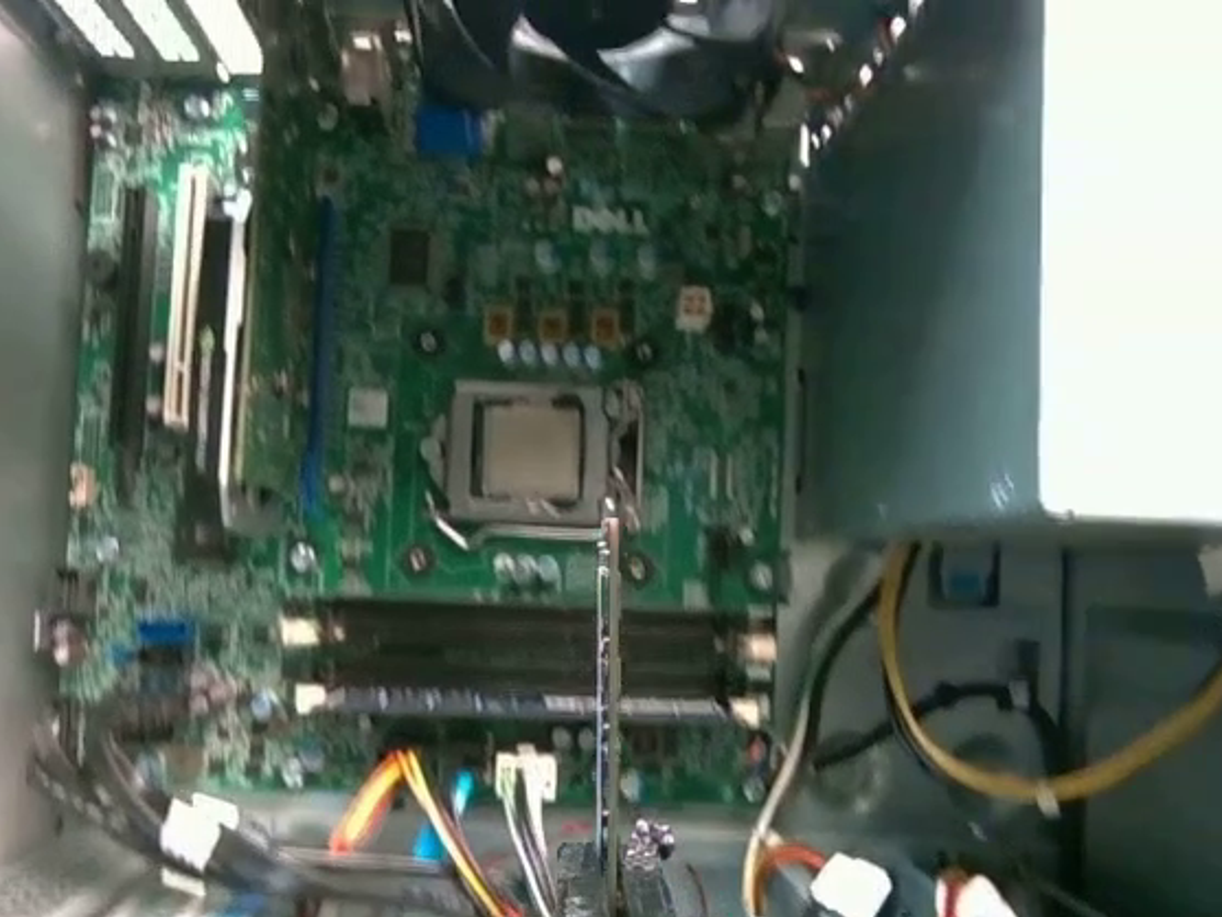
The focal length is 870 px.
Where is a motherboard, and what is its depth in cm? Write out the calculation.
Location: (404, 330)
Endpoints: (77, 388), (786, 441)
Span in the image = √((786 − 77)² + (441 − 388)²) = 711 px
Real span ≈ 24.5 cm
Distance from the camera = focal length × real span / span in the image = 870 × 24.5 / 711 = 30.0 cm
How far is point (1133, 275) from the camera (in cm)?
16.3
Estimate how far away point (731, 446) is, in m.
0.304
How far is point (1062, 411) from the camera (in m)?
0.162
